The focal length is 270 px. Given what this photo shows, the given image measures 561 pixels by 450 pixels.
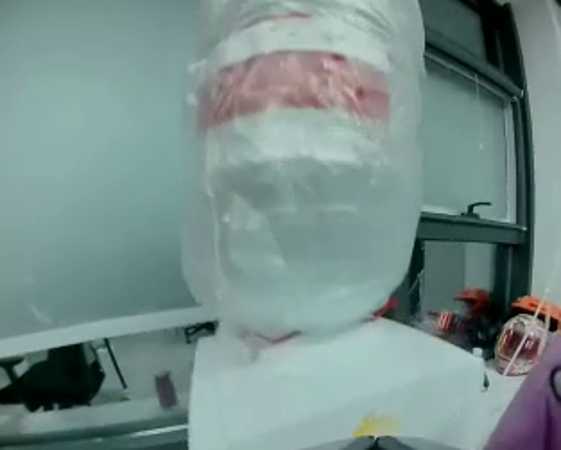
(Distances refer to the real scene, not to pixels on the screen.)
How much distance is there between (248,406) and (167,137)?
32.28 inches

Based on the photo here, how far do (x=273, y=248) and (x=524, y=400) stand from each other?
0.751 feet

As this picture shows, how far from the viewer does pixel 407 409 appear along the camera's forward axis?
178 mm

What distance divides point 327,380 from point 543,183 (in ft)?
4.989

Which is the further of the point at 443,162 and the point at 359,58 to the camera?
the point at 443,162

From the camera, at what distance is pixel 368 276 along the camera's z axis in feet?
0.764

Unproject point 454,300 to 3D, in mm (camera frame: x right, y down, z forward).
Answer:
(1022, 411, 1337)

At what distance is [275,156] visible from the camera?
0.219m

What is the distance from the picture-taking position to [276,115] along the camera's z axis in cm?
22.4

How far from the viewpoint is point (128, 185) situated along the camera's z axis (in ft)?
2.636

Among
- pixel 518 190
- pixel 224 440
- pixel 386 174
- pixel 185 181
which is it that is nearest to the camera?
pixel 224 440

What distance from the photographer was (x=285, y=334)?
10.42 inches

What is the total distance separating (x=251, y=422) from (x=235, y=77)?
0.898 ft

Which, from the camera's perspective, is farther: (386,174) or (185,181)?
(185,181)

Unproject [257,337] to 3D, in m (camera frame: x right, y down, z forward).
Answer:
(-0.028, 0.112, 0.265)

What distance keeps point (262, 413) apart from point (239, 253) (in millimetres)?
124

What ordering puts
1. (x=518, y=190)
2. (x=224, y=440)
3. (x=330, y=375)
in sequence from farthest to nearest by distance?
(x=518, y=190), (x=330, y=375), (x=224, y=440)

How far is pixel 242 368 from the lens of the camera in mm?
253

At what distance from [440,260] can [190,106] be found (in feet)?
4.922

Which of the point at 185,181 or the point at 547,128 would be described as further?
the point at 547,128

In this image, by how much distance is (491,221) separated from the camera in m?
1.011

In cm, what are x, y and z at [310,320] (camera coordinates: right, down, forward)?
(2.5, 8.5, 23.7)

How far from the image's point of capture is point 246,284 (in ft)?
0.716
